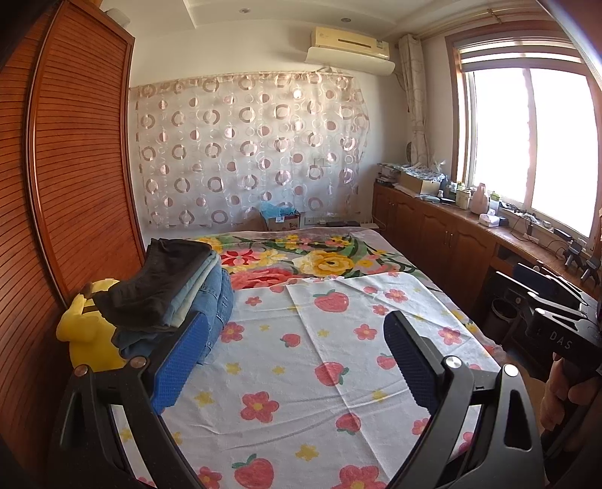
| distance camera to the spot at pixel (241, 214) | 2.25 m |
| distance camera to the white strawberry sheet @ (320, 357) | 0.38 m |
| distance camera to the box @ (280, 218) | 2.13 m |
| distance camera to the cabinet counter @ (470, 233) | 1.25 m |
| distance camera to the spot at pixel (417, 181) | 1.76 m |
